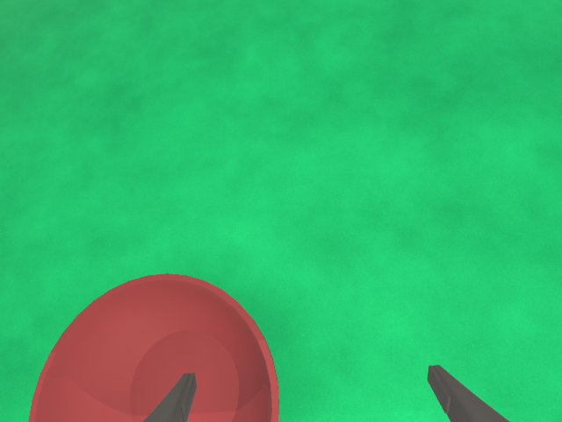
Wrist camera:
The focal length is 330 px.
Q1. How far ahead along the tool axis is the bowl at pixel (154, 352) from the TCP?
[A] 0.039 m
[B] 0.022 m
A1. [A] 0.039 m

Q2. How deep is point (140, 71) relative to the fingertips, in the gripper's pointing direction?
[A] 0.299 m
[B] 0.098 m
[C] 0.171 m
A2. [C] 0.171 m

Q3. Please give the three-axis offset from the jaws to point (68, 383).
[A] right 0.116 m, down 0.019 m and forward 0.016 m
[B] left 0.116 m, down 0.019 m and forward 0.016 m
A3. [B] left 0.116 m, down 0.019 m and forward 0.016 m

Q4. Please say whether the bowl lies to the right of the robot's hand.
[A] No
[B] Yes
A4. [A] No

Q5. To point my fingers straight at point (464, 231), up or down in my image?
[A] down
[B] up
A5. [B] up

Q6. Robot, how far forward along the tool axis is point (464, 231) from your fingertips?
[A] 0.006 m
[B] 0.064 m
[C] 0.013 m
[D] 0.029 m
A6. [B] 0.064 m

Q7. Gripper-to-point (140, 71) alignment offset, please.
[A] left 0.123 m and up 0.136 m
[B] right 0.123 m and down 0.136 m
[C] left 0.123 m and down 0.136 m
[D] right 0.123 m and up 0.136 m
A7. [A] left 0.123 m and up 0.136 m

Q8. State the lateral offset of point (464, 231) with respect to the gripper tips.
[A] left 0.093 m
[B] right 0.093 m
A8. [B] right 0.093 m

